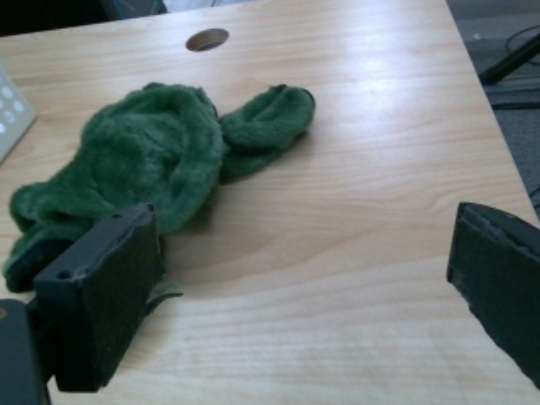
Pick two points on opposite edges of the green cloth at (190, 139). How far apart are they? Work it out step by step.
Physical span ≈ 20.3 cm
Edges: (23, 234), (286, 86)
Apparent span = √((286 - 23)² + (234 - 86)²) = 302 px
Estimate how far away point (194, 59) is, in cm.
38.0
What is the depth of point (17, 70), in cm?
44.0
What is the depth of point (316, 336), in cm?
18.3
